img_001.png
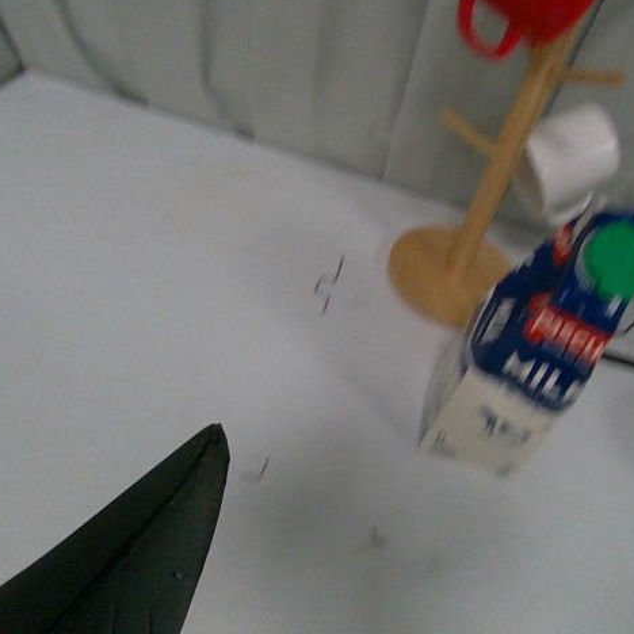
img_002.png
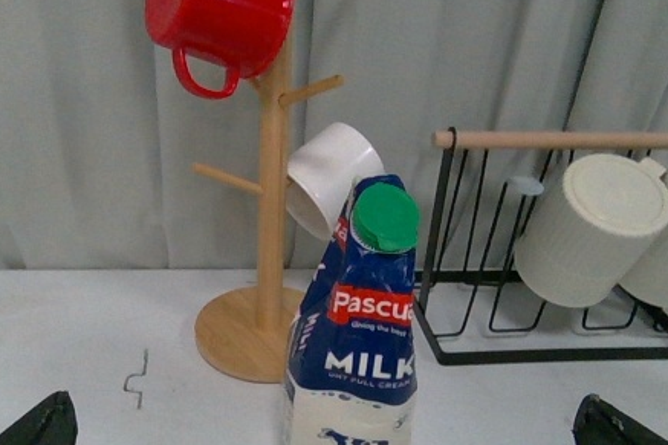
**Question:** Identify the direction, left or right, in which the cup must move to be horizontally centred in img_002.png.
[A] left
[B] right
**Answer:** [B] right

